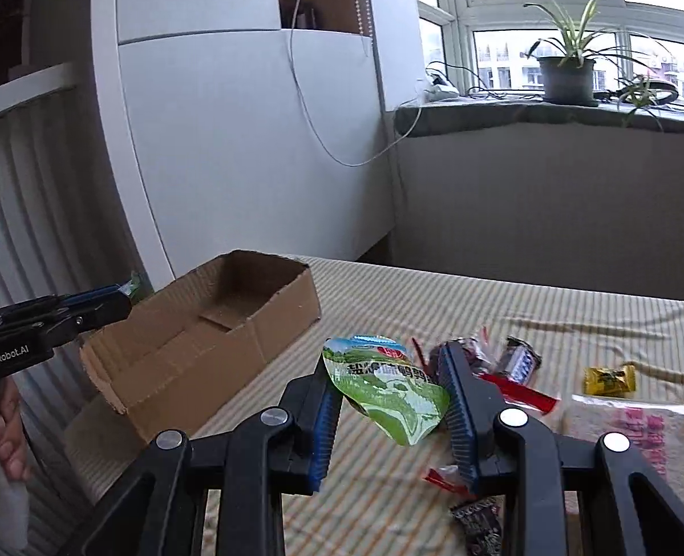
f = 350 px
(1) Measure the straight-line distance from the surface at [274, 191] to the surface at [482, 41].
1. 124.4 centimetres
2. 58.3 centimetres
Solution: 1
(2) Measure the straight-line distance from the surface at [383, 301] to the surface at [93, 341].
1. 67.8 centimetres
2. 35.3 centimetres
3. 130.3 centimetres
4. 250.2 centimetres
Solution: 2
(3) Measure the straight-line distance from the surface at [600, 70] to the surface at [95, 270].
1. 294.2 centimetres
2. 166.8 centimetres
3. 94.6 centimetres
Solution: 2
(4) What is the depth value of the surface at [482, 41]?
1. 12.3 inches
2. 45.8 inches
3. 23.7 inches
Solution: 2
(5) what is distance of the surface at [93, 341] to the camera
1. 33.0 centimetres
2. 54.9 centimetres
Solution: 1
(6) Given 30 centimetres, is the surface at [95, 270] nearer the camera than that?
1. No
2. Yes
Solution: 1
